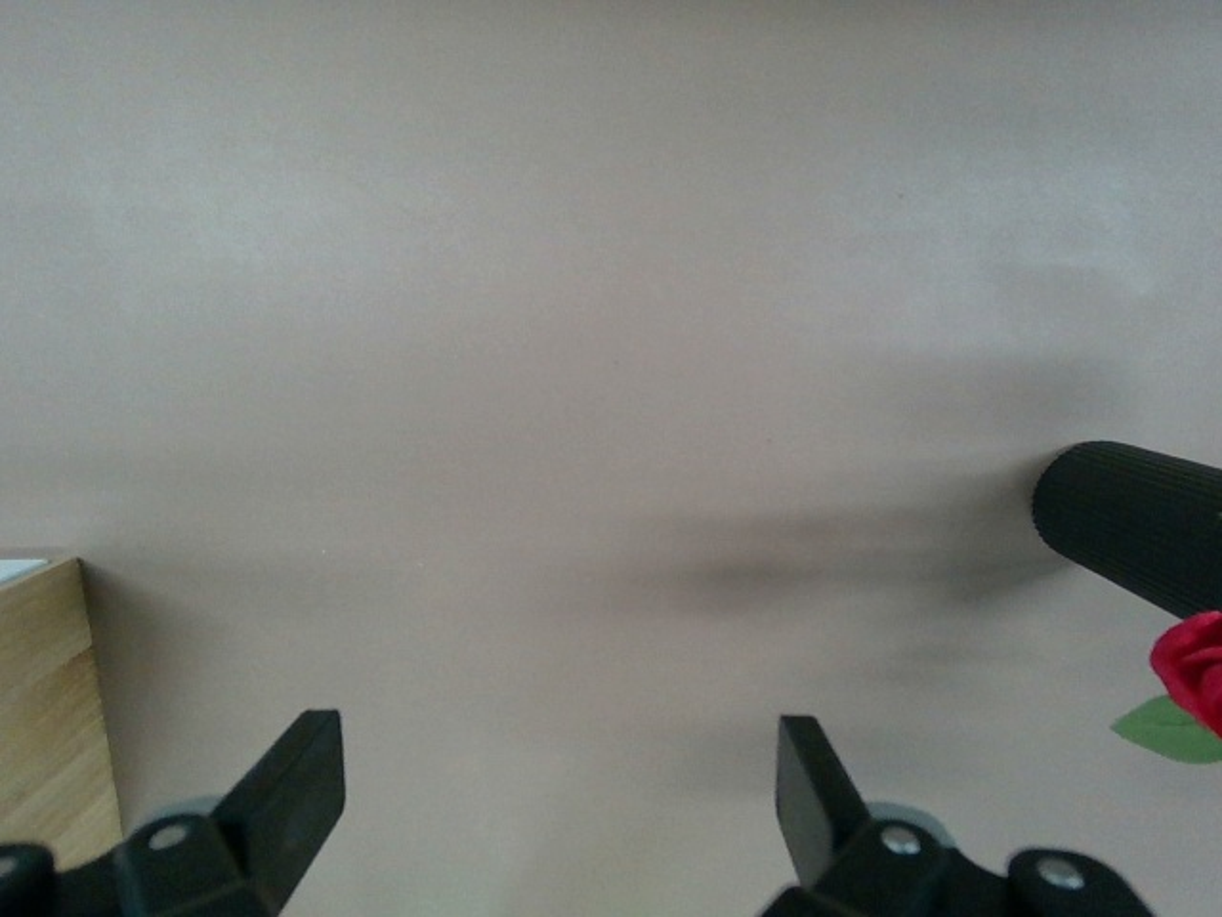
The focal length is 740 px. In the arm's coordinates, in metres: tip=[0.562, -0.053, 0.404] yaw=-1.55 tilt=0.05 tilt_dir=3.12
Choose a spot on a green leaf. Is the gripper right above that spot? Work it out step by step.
Green leaf: pixel (1159, 725)
Where the gripper would land: (597, 450)
Error right in the picture ≈ 0.315 m
Error up in the picture ≈ -0.133 m
Picture right, in the arm's axes = (cos(yaw), sin(yaw)) = (cos(-1.55), sin(-1.55)) = (0.021, -1.000)
Picture up, in the arm's axes = (-sin(yaw), cos(yaw)) = (1.000, 0.021)
Move = error right * picture right + error up * picture up = 0.315 * (0.021, -1.000) + (-0.133) * (1.000, 0.021) = (-0.126, -0.318) m
Goal = tip + move = (0.562, -0.053) + (-0.126, -0.318) = (0.436, -0.371) m
Distance to move = sqrt((-0.126)^2 + (-0.318)^2) = 0.342 m
Lined up (within 0.02 m)? 0.342 >= 0.02, so no
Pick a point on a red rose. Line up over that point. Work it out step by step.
Red rose: pixel (1186, 658)
Where the gripper would land: (597, 450)
Error right in the picture ≈ 0.203 m
Error up in the picture ≈ -0.023 m
Picture right, in the arm's axes = (cos(yaw), sin(yaw)) = (cos(-1.55), sin(-1.55)) = (0.021, -1.000)
Picture up, in the arm's axes = (-sin(yaw), cos(yaw)) = (1.000, 0.021)
Move = error right * picture right + error up * picture up = 0.203 * (0.021, -1.000) + (-0.023) * (1.000, 0.021) = (-0.019, -0.203) m
Goal = tip + move = (0.562, -0.053) + (-0.019, -0.203) = (0.543, -0.256) m
Distance to move = sqrt((-0.019)^2 + (-0.203)^2) = 0.204 m
Lined up to begin with (within 0.02 m)? 0.204 >= 0.02, so no
